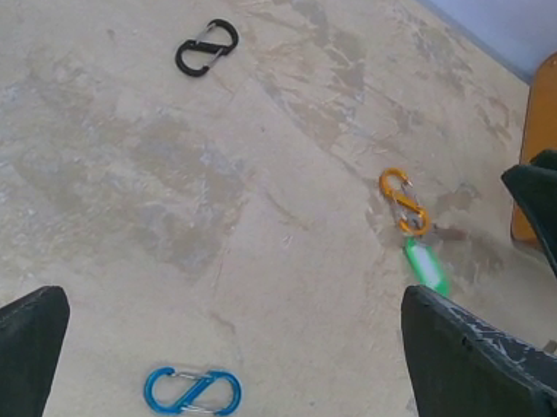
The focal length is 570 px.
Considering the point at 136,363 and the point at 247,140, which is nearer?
the point at 136,363

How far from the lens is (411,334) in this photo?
0.446 feet

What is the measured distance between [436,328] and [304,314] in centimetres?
22.2

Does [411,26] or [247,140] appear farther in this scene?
[411,26]

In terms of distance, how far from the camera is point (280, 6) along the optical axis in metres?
0.396

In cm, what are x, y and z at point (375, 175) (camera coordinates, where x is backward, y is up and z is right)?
(-39.4, 2.3, 6.7)

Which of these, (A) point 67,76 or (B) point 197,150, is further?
(B) point 197,150

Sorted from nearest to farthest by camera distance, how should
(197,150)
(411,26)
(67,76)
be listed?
(67,76)
(197,150)
(411,26)

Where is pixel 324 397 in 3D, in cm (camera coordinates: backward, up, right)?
(-32.8, -10.9, 2.6)

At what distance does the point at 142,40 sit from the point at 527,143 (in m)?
0.325

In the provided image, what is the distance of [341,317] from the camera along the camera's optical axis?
0.349 metres

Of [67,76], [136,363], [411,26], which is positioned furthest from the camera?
[411,26]

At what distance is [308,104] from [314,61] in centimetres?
3.5

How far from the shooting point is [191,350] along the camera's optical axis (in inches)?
11.74

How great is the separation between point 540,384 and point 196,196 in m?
0.258

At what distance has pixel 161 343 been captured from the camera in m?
0.292

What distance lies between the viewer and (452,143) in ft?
1.446

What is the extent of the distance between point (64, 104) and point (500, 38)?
1.283 feet

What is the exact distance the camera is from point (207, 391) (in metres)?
0.295

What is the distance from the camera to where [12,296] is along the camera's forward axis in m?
0.265

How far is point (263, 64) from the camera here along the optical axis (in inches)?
14.73

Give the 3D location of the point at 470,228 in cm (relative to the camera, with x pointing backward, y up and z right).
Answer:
(-42.4, -1.4, 14.2)

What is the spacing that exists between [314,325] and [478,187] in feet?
0.621
